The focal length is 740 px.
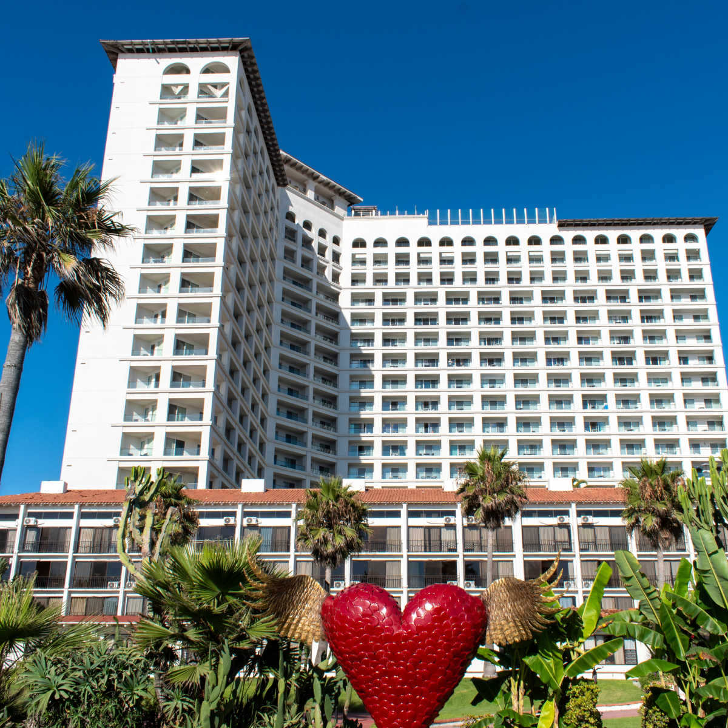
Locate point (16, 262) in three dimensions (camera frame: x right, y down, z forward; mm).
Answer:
(-7287, -2119, 15617)

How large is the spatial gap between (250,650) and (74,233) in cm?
927

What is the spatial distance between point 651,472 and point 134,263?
48697mm

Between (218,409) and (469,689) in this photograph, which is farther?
(218,409)

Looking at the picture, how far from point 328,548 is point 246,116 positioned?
56.2m

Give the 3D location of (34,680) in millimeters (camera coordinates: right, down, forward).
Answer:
(-4869, 4672, 10992)

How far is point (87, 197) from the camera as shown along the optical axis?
1600 centimetres

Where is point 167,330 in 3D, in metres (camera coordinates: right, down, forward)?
(-17.27, -2.95, 65.31)

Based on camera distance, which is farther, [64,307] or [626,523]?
[626,523]

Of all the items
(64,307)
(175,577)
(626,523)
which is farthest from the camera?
(626,523)

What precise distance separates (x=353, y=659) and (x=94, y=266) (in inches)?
448

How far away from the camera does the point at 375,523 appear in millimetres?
54312

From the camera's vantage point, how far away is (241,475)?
73375 mm

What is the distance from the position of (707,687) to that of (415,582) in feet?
120

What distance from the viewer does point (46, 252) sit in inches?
620

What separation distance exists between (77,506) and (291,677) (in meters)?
44.0

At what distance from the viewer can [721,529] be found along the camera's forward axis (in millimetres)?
50500

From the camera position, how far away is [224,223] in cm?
6919

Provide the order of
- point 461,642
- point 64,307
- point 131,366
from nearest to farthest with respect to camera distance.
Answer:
point 461,642 < point 64,307 < point 131,366

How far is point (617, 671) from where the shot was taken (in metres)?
46.9

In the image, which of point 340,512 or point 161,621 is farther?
point 340,512

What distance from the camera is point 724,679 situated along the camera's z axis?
59.8ft

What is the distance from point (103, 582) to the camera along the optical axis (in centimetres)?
5153
